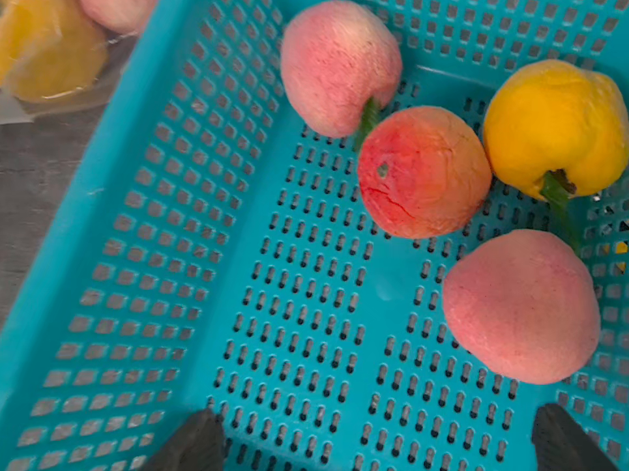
Prompt: Moving the peach away from the photo's centre by pulling: which side is the puller on, left or right?
Response: right

Prompt: Would you need to add to the yellow fruit @ (558, 128)'s x-coordinate to reach the centre's x?
Response: no

Prompt: Suppose I mirror this picture across its vertical axis. Would the peach then appear on the right or left?
Response: left

Prompt: After a quarter turn clockwise of the image, which of the peach or the yellow fruit @ (558, 128) lies closer to the right edge?
Response: the yellow fruit

Prompt: Which direction, right or left, would you tug the yellow fruit @ (558, 128) to get it farther from the middle of the image?
Response: right

